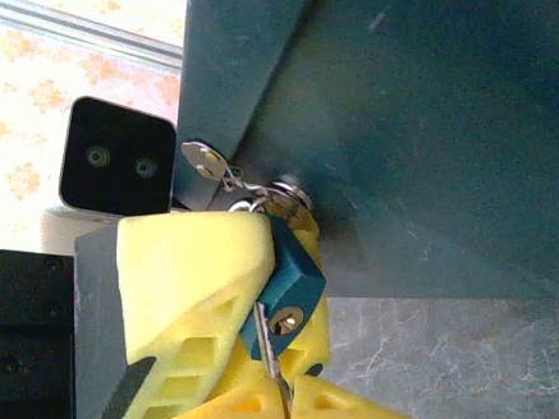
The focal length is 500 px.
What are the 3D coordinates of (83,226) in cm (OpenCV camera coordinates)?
(-7.2, 0.6, 18.4)

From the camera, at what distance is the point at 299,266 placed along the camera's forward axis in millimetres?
103

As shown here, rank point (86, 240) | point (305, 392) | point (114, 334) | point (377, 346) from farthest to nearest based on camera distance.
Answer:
point (377, 346) → point (86, 240) → point (114, 334) → point (305, 392)

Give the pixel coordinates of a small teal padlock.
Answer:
(296, 276)

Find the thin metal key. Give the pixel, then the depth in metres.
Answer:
(270, 350), 0.104 metres

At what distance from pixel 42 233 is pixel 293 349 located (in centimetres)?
11.1

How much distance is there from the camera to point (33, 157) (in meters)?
0.77

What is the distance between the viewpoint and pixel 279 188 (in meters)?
0.11

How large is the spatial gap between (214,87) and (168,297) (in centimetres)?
4.5

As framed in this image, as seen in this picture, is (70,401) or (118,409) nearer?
(118,409)

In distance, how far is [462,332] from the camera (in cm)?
20.0

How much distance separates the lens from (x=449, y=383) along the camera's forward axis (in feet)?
0.66

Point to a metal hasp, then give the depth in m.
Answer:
(211, 161), 0.117 m

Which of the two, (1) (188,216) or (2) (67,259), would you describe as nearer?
(1) (188,216)

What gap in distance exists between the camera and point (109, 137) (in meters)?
0.18

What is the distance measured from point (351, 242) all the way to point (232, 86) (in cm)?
5.0

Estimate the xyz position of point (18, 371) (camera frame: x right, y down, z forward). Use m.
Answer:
(-0.072, 0.045, 0.139)

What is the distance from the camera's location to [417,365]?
22.3 cm

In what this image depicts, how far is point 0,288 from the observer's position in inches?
5.64
